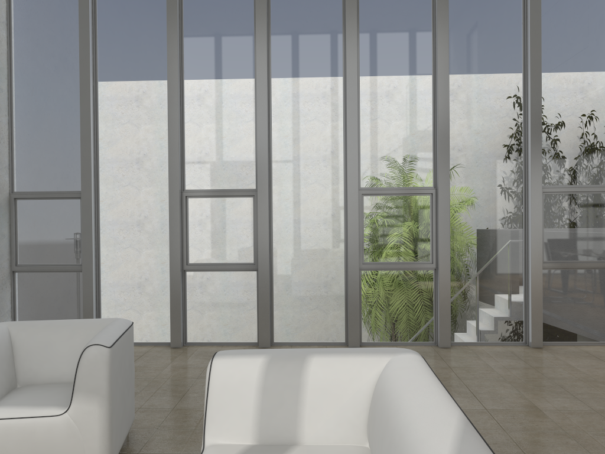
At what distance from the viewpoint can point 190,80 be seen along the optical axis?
5464 mm

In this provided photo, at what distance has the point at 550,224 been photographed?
5339 mm

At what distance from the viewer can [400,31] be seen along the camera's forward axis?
5.37m

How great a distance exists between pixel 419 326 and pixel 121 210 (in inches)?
131

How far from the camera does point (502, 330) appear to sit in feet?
17.6

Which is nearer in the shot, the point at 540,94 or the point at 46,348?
the point at 46,348

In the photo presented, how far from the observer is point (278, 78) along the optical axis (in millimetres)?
5428

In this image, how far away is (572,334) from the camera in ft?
17.5

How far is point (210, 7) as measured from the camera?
545 cm

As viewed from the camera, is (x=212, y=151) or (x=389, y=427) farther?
(x=212, y=151)

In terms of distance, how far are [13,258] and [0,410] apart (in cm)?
341

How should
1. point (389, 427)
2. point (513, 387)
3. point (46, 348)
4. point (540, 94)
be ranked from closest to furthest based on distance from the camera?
point (389, 427) < point (46, 348) < point (513, 387) < point (540, 94)

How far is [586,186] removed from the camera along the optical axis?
5318mm

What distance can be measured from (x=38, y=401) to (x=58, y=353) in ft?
1.25

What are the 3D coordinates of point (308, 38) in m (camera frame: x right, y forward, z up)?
(0.06, 5.41, 1.95)

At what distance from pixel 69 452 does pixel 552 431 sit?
107 inches

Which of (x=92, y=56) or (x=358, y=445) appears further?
(x=92, y=56)

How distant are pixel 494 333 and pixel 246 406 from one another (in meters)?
3.88

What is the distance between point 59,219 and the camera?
5.54 metres

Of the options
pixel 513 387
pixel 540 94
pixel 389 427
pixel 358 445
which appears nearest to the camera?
pixel 389 427

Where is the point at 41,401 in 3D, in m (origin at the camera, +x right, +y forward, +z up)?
(-1.33, 2.66, -0.88)

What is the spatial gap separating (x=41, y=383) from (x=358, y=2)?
14.8 ft

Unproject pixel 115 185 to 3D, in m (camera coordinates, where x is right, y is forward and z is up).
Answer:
(-1.97, 5.51, 0.44)
